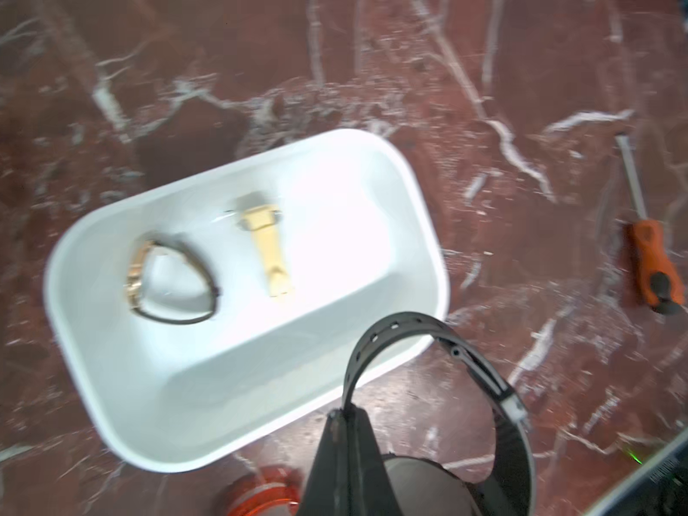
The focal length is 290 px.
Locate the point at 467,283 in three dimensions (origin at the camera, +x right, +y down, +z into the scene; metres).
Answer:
(0.127, 0.024, 0.296)

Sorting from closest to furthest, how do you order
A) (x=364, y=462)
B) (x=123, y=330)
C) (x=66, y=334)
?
(x=364, y=462) → (x=66, y=334) → (x=123, y=330)

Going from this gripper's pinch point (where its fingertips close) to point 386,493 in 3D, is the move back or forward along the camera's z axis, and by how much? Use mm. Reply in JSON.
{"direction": "back", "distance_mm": 33}

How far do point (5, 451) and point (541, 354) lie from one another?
483 millimetres

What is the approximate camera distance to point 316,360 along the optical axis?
0.837 feet

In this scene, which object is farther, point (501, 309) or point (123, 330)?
point (501, 309)

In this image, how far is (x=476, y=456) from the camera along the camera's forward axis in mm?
297

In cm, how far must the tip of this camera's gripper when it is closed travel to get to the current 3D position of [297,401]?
12.2

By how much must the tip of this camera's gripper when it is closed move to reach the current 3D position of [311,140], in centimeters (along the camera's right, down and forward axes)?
(-2.3, -12.6, 10.4)

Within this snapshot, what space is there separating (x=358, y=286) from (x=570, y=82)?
1.067 feet

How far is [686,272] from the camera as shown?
0.355m

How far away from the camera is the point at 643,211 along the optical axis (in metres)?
0.342

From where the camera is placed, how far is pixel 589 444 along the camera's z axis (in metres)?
0.325

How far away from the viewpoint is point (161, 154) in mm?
241

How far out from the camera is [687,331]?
0.354m

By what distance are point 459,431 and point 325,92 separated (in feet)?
1.113

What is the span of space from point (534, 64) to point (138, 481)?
0.535 metres

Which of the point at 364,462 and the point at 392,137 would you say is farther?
the point at 392,137

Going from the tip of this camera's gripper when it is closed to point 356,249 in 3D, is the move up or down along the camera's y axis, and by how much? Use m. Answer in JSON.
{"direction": "up", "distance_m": 0.058}

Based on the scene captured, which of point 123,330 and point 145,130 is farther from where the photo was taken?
point 145,130

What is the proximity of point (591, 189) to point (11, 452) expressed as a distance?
0.586m

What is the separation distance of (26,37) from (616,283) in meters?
0.605

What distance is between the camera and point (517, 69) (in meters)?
0.310

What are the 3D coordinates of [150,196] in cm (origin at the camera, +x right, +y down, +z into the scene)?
(-12.0, -3.6, 18.0)

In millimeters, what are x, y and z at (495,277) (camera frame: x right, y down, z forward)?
(159, 20, 303)

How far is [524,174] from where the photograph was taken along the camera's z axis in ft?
1.020

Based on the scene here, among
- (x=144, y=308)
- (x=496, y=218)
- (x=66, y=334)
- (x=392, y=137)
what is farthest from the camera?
(x=496, y=218)
